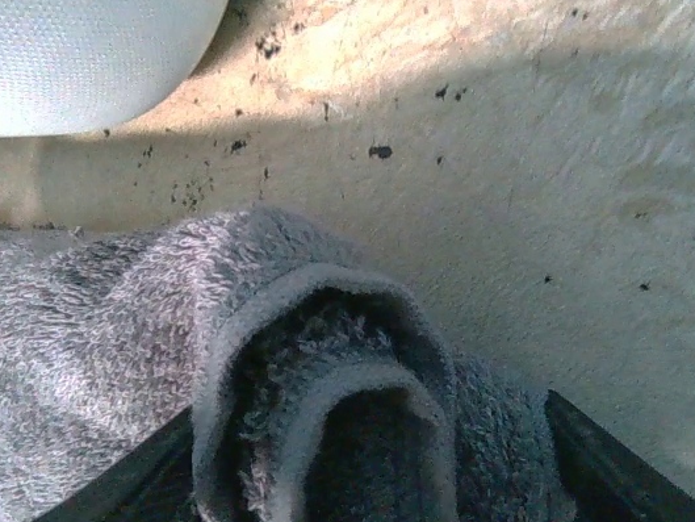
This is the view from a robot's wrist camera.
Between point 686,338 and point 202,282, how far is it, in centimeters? The distance is about 7.6 centimeters.
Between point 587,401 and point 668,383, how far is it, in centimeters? The distance is about 1.4 centimeters.
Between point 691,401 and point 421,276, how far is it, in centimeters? The distance is about 5.2 centimeters.
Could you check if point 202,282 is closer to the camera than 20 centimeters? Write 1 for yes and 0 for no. 1
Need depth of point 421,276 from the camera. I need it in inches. It's 4.2 inches away.
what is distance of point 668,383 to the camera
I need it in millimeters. Maybe 82 millimeters.
